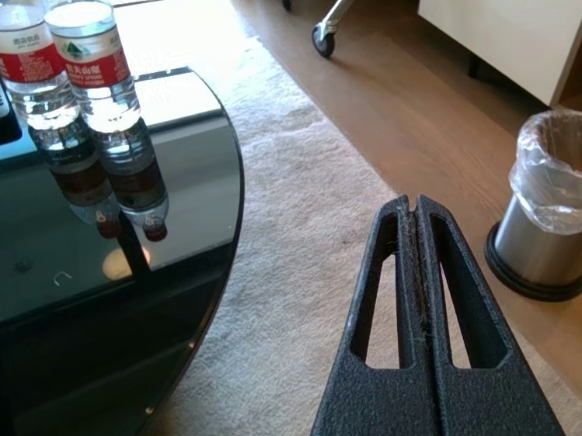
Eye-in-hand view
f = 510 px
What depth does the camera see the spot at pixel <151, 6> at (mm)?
Roughly 1924 millimeters from the viewpoint.
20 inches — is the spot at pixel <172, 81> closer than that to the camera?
no
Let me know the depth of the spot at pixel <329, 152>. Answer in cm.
About 130.5 centimeters.
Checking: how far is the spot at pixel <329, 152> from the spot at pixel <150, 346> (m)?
About 0.969 meters.
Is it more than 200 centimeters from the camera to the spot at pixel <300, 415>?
no
